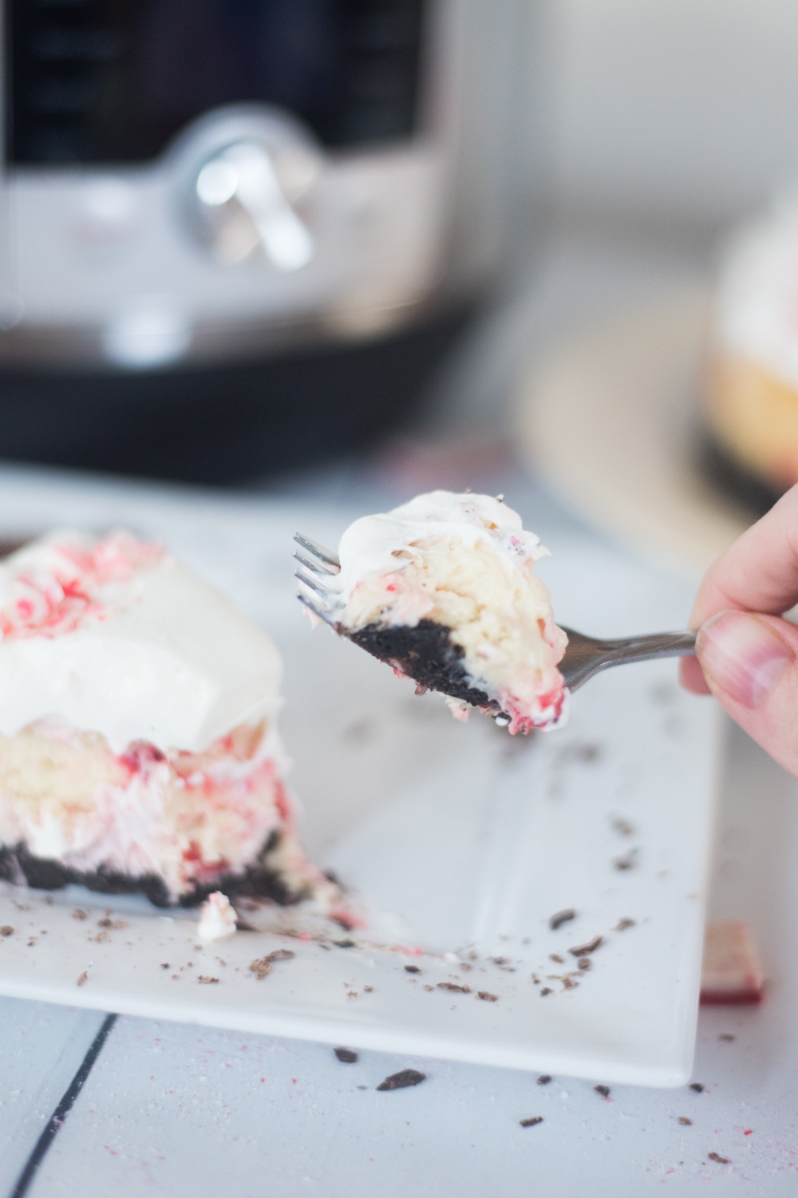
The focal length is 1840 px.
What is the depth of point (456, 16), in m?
0.68
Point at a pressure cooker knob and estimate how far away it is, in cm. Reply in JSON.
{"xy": [258, 203], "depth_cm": 64.4}
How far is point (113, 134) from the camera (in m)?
0.62
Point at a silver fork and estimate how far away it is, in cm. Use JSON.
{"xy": [578, 645], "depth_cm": 49.2}
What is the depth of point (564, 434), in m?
0.72
